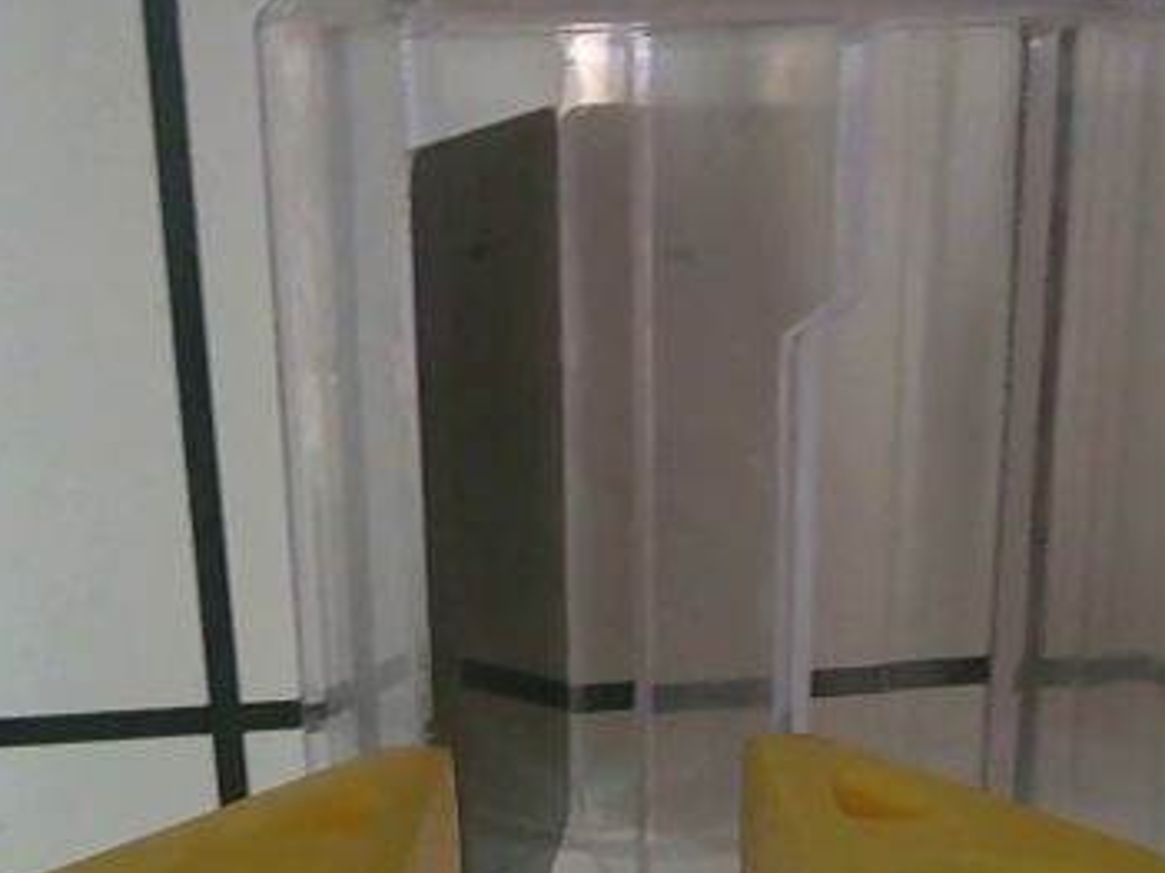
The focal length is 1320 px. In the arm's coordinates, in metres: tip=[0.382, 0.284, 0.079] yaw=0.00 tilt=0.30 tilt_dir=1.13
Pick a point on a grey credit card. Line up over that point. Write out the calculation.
Grey credit card: at (539, 409)
Where the gripper would land: (538, 575)
Offset right in the picture ≈ 0.001 m
Offset up in the picture ≈ 0.015 m
Picture right, in the arm's axes = (cos(yaw), sin(yaw)) = (cos(0.00), sin(0.00)) = (1.000, 0.000)
Picture up, in the arm's axes = (-sin(yaw), cos(yaw)) = (0.000, 1.000)
Move = offset right · picture right + offset up · picture up = 0.001 · (1.000, 0.000) + 0.015 · (0.000, 1.000) = (0.001, 0.015) m
Target = tip + move = (0.382, 0.284) + (0.001, 0.015) = (0.383, 0.299) m
Length of the move = √(0.001² + 0.015²) = 0.015 m
Lined up before the move (within 0.02 m)? 0.015 < 0.02, so yes
